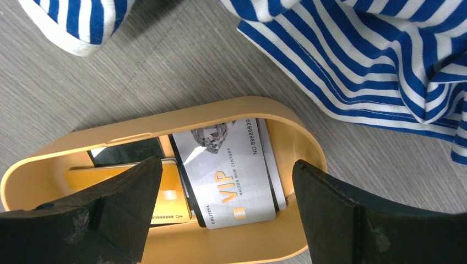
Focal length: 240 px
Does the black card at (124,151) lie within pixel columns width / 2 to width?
no

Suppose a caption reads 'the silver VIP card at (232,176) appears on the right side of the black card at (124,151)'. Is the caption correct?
yes

